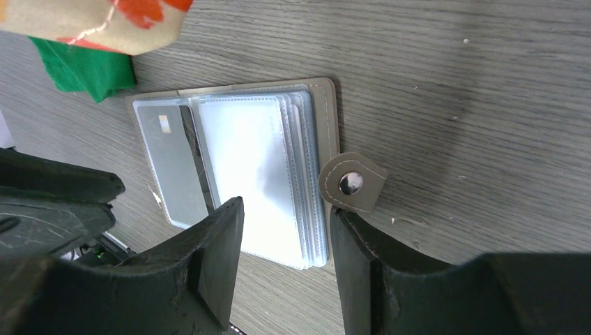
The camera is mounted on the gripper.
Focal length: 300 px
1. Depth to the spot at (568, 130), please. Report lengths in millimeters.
93
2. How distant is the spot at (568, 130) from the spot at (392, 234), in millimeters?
76
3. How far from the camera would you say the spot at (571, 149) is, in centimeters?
9.5
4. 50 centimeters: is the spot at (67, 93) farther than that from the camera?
no
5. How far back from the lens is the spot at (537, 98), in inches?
3.7
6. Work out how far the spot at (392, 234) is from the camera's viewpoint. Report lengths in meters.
0.143
